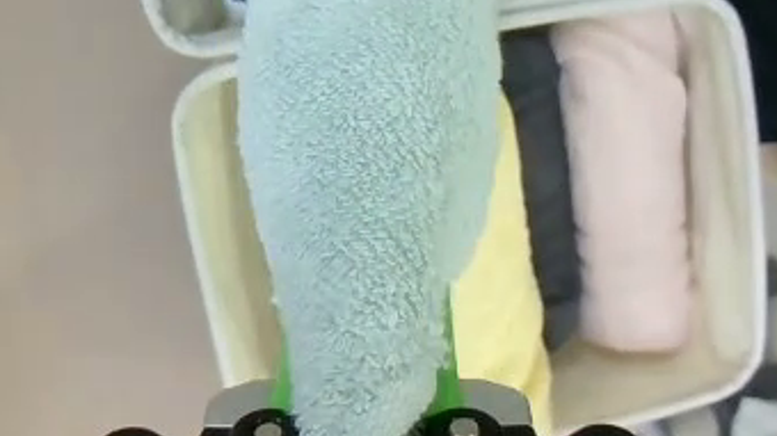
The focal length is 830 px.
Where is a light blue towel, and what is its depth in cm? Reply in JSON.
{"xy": [366, 71], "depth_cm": 12.3}
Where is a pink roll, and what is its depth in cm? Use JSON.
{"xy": [620, 85], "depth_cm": 44.0}
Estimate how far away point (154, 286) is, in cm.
53.9
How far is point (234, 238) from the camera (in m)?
0.425
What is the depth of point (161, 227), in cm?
53.2
